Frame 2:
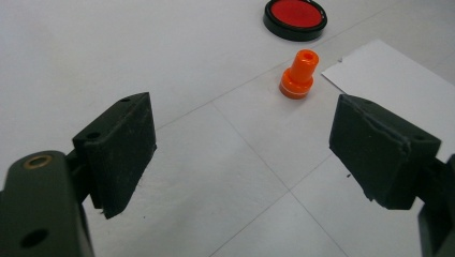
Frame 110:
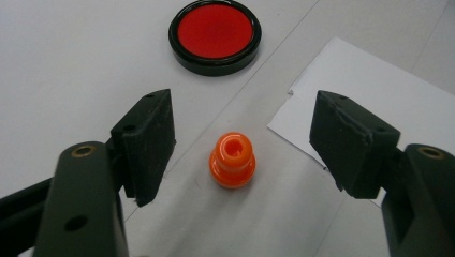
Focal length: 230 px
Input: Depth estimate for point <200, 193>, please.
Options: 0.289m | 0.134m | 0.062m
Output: 0.134m
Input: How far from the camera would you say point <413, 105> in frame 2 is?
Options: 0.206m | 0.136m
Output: 0.206m
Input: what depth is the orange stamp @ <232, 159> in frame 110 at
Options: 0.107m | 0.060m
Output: 0.107m
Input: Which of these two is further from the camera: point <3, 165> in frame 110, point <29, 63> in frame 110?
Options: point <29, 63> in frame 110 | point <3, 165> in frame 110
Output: point <29, 63> in frame 110
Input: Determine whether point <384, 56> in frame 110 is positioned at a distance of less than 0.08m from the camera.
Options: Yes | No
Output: No
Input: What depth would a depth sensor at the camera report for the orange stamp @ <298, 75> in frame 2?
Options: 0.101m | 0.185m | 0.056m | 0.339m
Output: 0.185m
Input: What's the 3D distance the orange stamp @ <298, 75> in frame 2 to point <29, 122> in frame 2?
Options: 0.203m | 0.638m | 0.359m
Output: 0.203m
